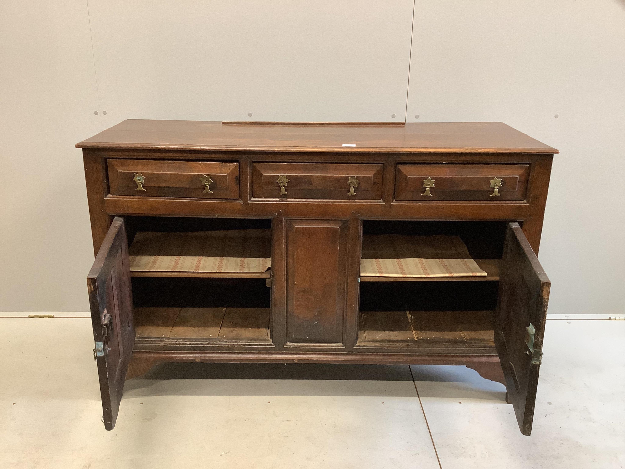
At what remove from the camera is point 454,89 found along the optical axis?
2.40 meters

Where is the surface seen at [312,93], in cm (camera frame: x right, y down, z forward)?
(0, -66, 239)

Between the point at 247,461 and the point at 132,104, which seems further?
the point at 132,104

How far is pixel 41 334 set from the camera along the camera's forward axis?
257cm

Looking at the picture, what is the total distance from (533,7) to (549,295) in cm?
138

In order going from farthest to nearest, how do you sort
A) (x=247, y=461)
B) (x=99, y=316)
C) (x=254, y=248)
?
(x=254, y=248)
(x=247, y=461)
(x=99, y=316)

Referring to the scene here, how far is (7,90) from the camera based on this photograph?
7.78 feet

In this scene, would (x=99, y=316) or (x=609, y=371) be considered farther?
(x=609, y=371)

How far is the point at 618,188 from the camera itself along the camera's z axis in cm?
255

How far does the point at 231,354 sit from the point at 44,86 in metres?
1.52

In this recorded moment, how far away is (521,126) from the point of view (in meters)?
2.45

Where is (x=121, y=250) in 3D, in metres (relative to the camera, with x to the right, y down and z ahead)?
(-0.69, 0.06, 1.85)

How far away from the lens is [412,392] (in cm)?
221

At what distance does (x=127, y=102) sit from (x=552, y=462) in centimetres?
233

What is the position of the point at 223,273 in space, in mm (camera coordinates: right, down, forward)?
(-345, 152, 1966)

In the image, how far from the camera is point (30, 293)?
2.72 m

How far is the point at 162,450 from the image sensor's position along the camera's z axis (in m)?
1.88

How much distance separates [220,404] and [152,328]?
1.39 feet

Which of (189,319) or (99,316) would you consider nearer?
(99,316)

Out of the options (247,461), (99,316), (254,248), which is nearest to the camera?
(99,316)

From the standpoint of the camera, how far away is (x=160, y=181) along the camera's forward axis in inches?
72.0

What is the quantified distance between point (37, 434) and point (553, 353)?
2290 mm

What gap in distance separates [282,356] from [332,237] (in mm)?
552
